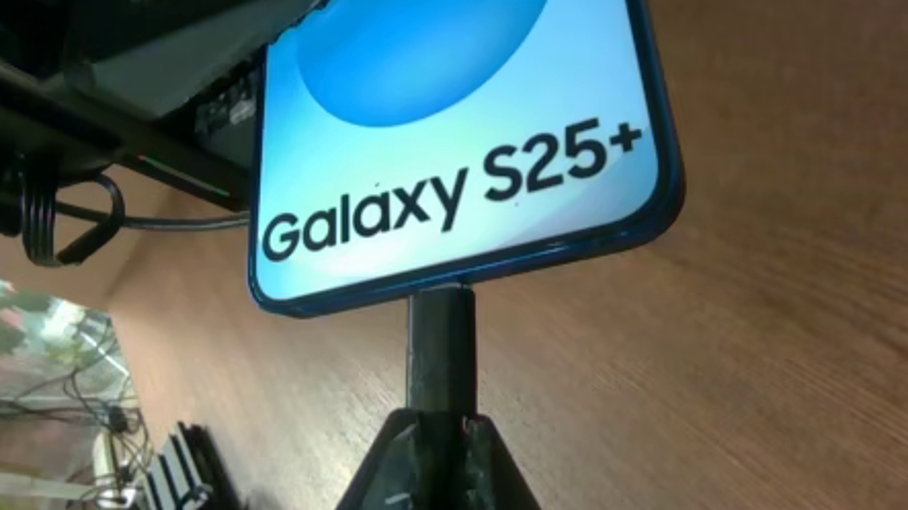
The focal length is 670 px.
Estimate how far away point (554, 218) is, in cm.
9.7
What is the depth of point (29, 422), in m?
2.661
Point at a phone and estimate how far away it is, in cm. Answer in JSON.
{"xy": [458, 80], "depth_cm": 11.4}
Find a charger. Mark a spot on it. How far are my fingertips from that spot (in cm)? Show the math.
Where the fingertips would meet: pixel (449, 444), depth ≈ 9.5 cm
Charger: pixel (441, 345), depth ≈ 9.9 cm
Forward = object depth - fingertip depth = 9.9 - 9.5 = 0.4 cm
Right of the fingertips ≈ -0.1 cm
Down from the fingertips ≈ -1.3 cm
Straight-line distance = √(forward² + right² + down²) = √(0.4² + (-0.1)² + (-1.3)²) = 1.4 cm
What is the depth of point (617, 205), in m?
0.093
